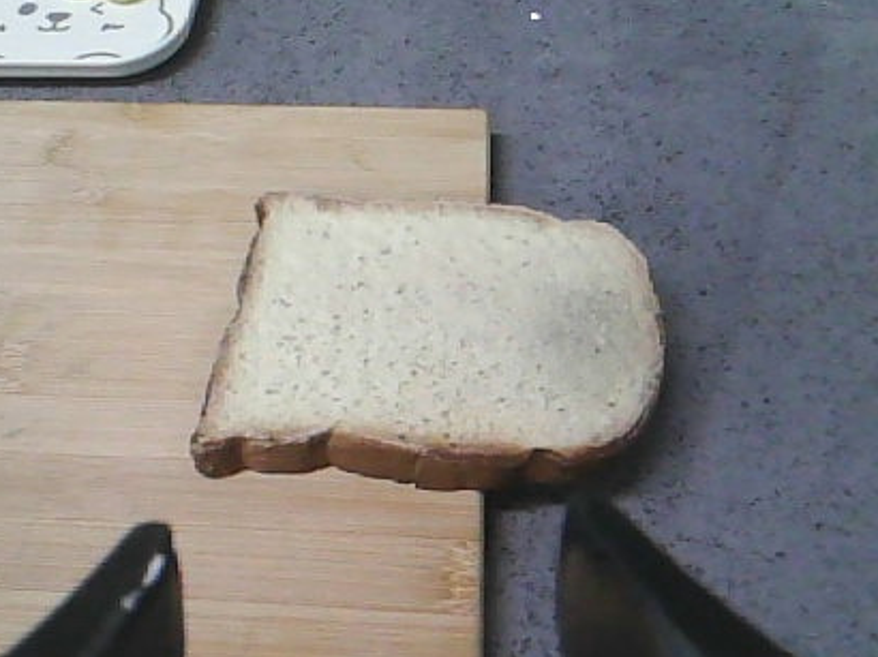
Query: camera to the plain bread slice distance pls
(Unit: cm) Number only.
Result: 33.4
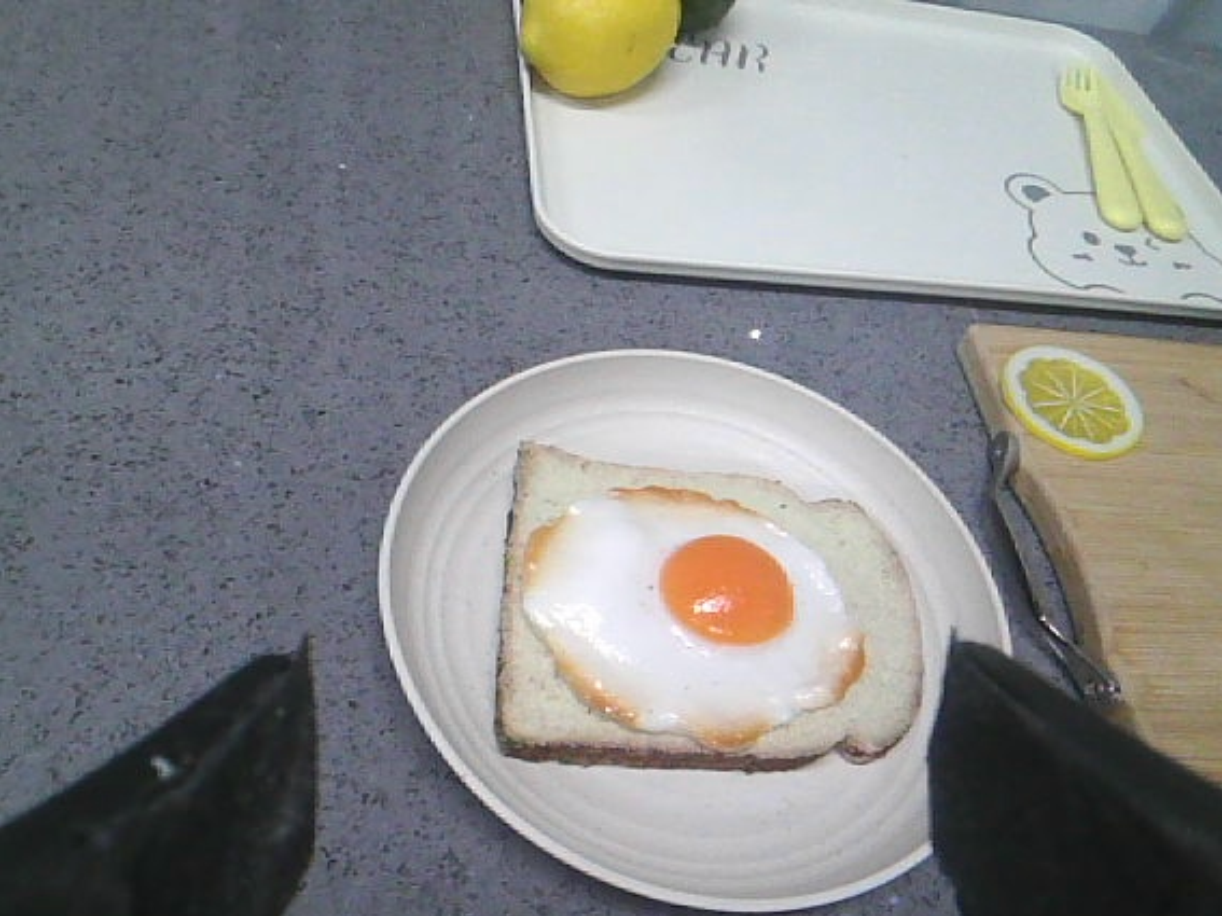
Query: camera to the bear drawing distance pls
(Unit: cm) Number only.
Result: 53.8
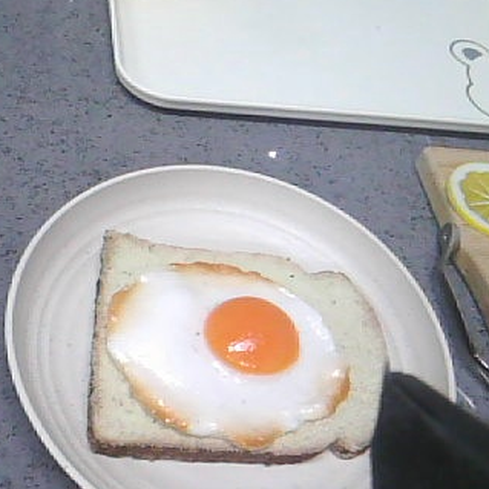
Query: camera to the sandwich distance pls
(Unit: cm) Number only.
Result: 31.6
